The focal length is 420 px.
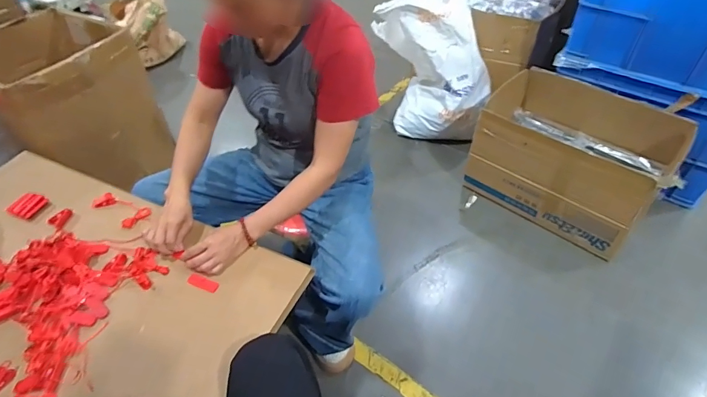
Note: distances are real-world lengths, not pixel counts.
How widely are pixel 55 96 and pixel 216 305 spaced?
0.717m

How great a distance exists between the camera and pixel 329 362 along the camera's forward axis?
107.0 centimetres

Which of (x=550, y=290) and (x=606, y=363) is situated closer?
(x=606, y=363)

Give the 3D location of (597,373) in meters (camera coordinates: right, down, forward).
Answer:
(0.615, 0.443, 1.055)

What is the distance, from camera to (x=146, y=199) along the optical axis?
3.230 ft

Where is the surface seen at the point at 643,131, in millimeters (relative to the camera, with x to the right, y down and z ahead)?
(917, -212, 1322)

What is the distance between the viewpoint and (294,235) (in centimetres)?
107.7

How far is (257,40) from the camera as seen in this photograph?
30.91 inches

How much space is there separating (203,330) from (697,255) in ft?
5.250

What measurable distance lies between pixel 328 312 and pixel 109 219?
1.710 feet

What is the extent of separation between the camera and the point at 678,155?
1.276 meters

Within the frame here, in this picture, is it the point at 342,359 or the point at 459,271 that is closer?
the point at 342,359

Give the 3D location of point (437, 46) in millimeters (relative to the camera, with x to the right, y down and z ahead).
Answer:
(290, -525, 1445)

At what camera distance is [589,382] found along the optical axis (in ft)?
3.439

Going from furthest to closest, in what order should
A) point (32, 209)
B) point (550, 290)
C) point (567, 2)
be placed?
1. point (567, 2)
2. point (550, 290)
3. point (32, 209)

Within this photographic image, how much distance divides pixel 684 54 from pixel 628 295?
2.349 ft

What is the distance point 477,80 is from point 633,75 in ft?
1.595

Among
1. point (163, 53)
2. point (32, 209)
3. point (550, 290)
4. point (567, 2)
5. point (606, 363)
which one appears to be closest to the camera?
point (32, 209)

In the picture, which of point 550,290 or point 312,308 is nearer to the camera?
point 312,308

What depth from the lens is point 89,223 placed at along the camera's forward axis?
0.904 meters

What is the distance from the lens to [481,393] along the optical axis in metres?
1.116

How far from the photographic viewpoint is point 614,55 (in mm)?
1325

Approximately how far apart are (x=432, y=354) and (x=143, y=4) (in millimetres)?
2049
